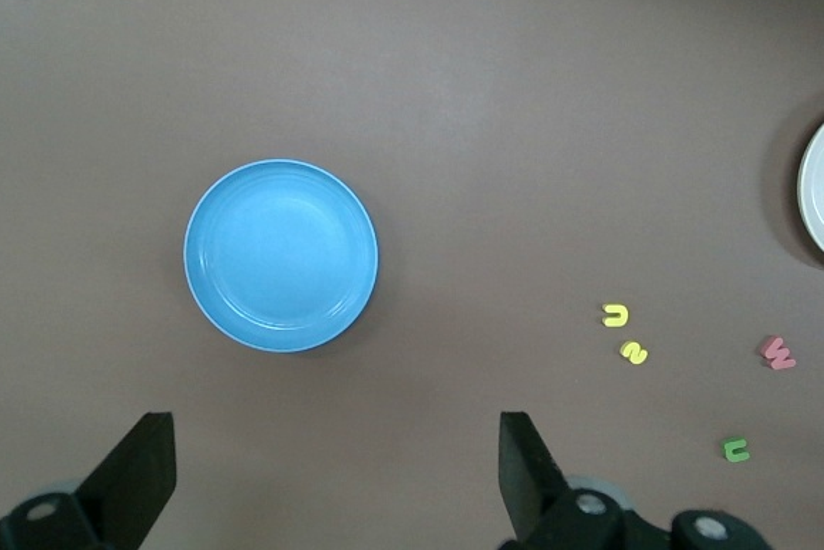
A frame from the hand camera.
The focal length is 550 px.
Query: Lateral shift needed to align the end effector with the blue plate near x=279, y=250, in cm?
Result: 9.0 centimetres left.
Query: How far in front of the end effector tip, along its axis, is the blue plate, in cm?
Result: 41.6 centimetres.
